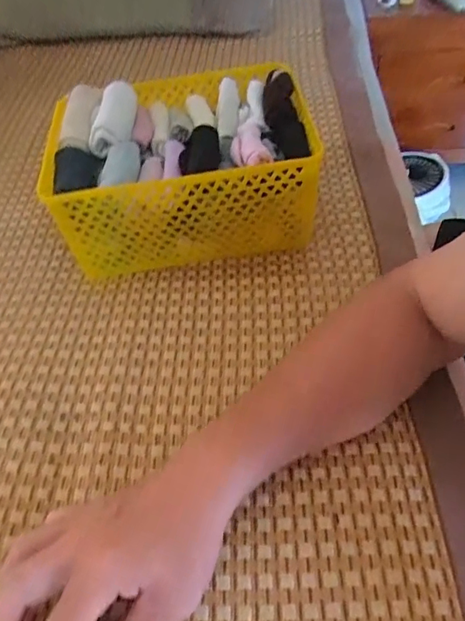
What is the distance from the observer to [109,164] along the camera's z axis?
51.8 cm

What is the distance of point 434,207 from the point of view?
114.1 cm

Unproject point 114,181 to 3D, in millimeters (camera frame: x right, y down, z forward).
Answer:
(-127, -139, 530)

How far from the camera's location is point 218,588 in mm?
338

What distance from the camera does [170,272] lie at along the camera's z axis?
54.4 centimetres

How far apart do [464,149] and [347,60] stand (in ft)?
1.97

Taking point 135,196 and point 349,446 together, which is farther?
point 135,196

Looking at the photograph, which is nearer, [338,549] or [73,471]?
[338,549]

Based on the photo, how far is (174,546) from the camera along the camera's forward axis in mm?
310

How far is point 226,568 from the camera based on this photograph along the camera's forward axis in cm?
34.5

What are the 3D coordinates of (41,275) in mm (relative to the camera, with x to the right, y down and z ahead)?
(-211, -39, 544)

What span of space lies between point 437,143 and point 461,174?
120mm

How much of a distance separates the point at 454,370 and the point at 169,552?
0.27m

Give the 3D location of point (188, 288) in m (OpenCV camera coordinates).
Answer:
(-0.046, -0.023, 0.514)

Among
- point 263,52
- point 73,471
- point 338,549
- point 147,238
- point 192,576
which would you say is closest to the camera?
point 192,576

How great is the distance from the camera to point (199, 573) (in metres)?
0.31

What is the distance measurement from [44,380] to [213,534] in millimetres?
219

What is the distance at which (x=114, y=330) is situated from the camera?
490mm

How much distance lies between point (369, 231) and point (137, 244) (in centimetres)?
24.9

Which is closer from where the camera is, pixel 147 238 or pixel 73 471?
pixel 73 471

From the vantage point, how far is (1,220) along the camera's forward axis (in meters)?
0.62

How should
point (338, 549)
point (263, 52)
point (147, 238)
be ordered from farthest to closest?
1. point (263, 52)
2. point (147, 238)
3. point (338, 549)

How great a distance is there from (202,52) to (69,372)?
71.9 centimetres
